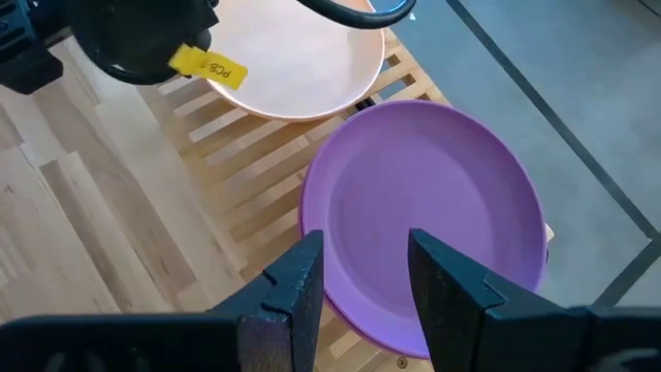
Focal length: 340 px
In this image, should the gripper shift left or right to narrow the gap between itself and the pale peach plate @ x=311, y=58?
Left
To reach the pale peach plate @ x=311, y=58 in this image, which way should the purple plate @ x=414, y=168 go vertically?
Up
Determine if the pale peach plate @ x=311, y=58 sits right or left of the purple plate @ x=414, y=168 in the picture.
Left
